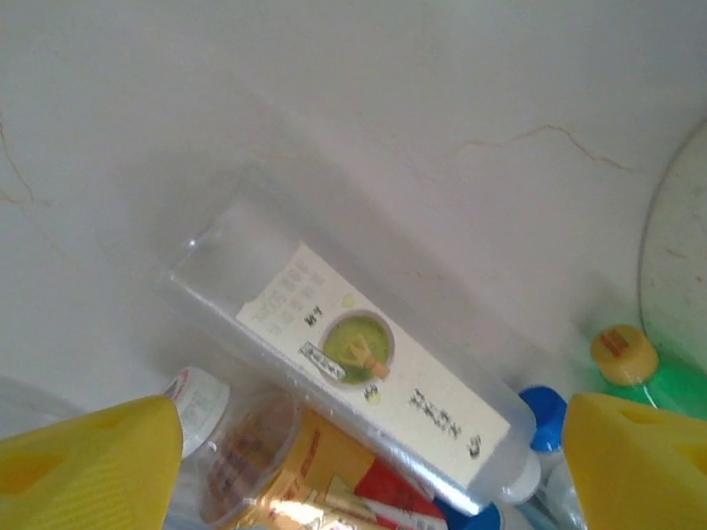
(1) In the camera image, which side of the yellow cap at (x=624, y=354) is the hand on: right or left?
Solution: left
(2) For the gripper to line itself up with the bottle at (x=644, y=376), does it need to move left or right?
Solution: right
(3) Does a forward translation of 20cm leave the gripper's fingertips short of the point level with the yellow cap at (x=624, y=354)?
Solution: no
